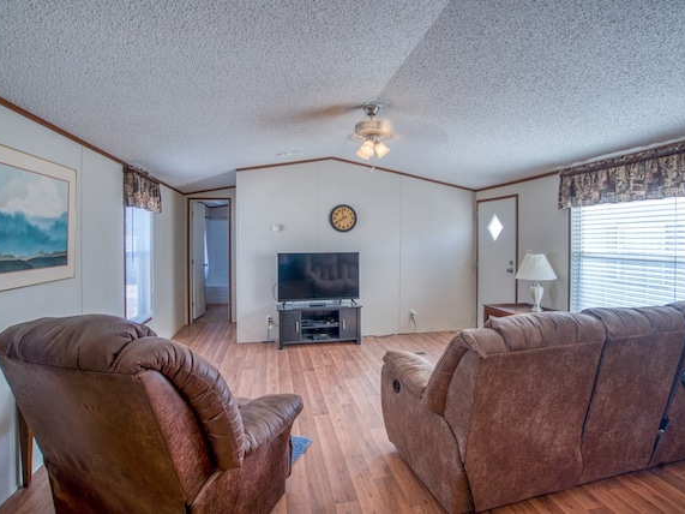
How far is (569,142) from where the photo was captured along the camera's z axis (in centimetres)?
323

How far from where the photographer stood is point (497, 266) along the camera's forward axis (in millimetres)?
5155

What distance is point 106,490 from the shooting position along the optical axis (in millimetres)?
1451

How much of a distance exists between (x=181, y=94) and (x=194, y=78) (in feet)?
0.78

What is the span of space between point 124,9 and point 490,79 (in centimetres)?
201

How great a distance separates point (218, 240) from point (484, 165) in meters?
6.54

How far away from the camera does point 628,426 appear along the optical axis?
191 cm

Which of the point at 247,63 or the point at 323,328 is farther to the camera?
the point at 323,328

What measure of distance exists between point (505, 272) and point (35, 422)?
4.91 m

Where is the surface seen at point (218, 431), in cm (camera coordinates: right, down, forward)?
(-45, 63, 137)

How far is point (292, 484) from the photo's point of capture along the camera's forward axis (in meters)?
2.12

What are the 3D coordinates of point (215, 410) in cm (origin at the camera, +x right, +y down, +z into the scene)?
(-45, 54, 134)

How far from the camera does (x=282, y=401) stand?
1.92 meters

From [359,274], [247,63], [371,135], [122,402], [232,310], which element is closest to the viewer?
[122,402]

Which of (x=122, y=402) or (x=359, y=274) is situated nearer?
(x=122, y=402)

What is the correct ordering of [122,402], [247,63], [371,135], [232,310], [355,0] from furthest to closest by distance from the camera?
[232,310] > [371,135] > [247,63] > [355,0] > [122,402]

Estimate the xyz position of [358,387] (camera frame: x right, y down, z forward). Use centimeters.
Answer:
(15, 122, 350)

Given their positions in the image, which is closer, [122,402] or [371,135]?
[122,402]

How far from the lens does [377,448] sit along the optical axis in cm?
245

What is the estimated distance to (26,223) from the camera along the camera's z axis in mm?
2190

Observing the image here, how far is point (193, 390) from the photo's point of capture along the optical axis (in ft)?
4.15

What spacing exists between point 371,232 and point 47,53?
4000 mm

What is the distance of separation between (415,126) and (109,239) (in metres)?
2.92
